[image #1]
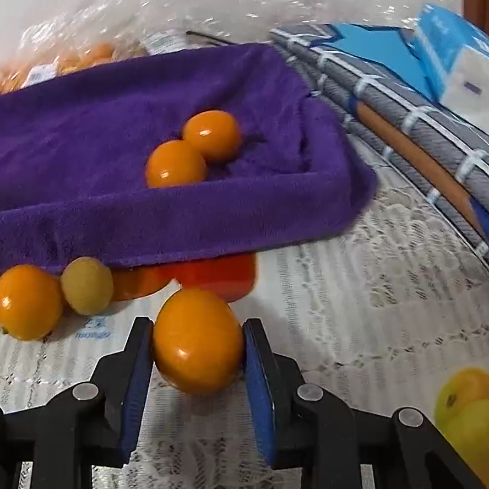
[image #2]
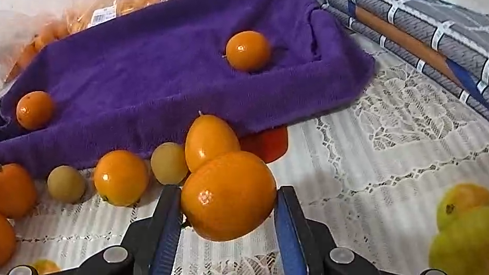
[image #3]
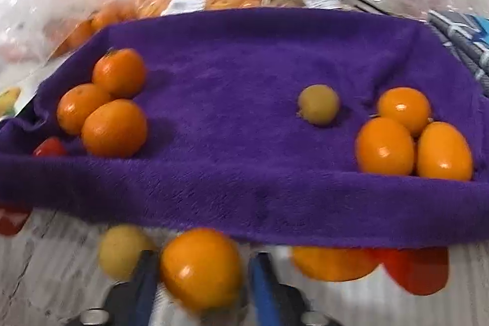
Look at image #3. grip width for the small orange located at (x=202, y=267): 3.1 centimeters.
